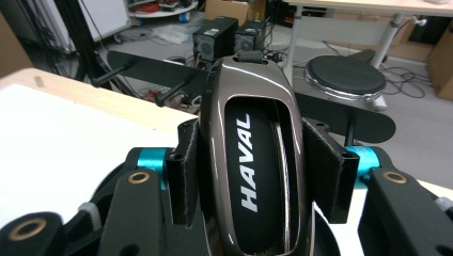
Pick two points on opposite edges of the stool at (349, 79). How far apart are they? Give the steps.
Physical size ≈ 29.4 cm
Edges: (307, 65), (381, 90)
Size in the image = √((381 − 307)² + (90 − 65)²) = 78 px
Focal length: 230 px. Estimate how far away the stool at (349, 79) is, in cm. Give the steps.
Distance from the camera = focal length × physical size / size in the image = 230 × 29.4 / 78 = 86.7 cm
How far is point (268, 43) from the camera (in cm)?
223.9
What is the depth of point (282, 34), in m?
2.451
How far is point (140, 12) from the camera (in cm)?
257.4
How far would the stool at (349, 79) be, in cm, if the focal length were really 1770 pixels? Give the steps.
Distance from the camera = focal length × physical size / size in the image = 1770 × 29.4 / 78 = 667.2 cm
